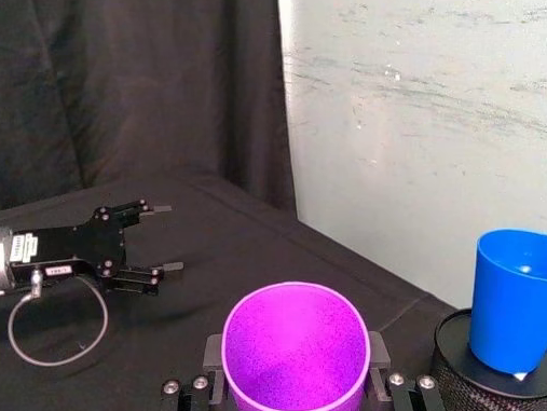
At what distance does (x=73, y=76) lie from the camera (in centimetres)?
75.3

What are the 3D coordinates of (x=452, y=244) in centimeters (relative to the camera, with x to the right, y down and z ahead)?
(33.2, 7.2, 79.1)

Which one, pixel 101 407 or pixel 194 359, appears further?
pixel 194 359

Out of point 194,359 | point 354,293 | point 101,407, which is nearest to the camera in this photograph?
point 101,407

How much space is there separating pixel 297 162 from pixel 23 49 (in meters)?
0.65

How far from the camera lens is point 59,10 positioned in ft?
2.31

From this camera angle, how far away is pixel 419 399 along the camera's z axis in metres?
0.14

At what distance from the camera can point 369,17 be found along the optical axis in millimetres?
800

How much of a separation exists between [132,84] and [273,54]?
0.32m

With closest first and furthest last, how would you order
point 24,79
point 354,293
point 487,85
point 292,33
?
point 354,293, point 487,85, point 24,79, point 292,33

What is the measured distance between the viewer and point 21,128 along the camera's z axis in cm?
72.6

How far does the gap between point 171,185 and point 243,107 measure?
25.6 cm

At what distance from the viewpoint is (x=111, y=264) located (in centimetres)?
38.1

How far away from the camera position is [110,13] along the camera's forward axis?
0.75m

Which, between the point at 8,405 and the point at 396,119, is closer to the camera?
the point at 8,405

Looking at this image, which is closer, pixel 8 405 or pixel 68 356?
pixel 8 405

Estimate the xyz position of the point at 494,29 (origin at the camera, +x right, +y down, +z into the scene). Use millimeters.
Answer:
(323, -257, 626)

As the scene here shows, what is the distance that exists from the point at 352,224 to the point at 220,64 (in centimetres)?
46.7

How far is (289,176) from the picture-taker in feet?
3.62

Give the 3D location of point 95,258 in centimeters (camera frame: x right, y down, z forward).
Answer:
(-16.3, 4.8, 38.3)

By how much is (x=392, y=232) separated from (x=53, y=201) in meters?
0.67

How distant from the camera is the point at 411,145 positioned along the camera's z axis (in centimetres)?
80.3

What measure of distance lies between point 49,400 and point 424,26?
0.74 meters
